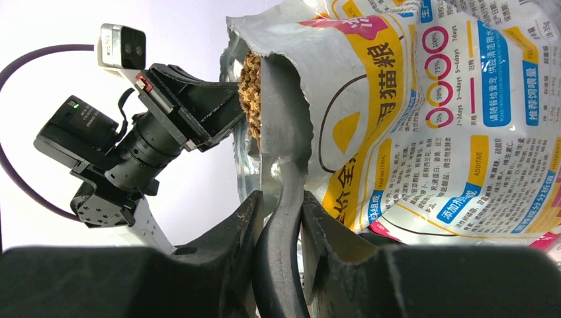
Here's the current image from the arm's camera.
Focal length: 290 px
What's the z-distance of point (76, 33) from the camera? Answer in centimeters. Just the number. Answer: 66.6
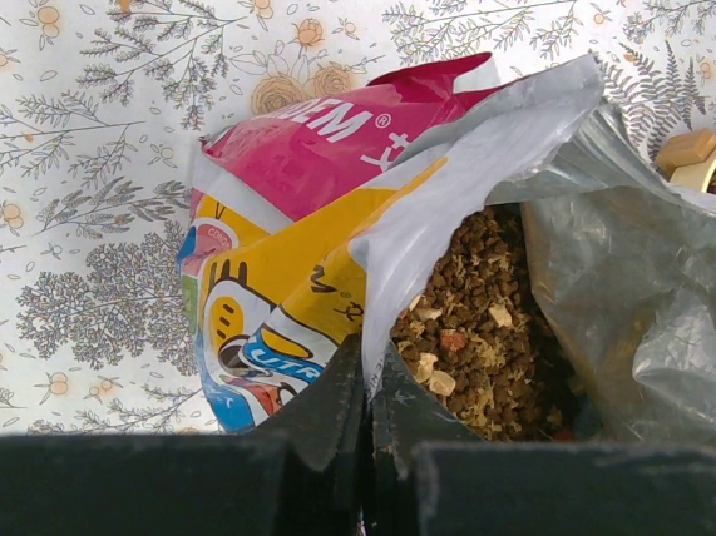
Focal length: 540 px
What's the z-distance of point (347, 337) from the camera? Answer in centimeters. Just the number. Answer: 14.4
